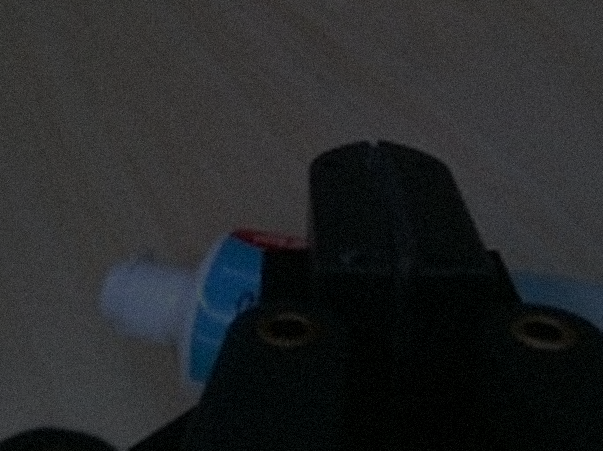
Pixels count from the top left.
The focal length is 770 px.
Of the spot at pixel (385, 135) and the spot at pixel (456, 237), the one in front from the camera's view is the spot at pixel (456, 237).
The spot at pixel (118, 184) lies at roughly 21 centimetres from the camera.
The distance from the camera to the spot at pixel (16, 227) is 21 centimetres.
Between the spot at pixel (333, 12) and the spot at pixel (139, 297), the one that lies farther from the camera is the spot at pixel (333, 12).
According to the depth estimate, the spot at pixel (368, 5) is 23 centimetres from the camera.
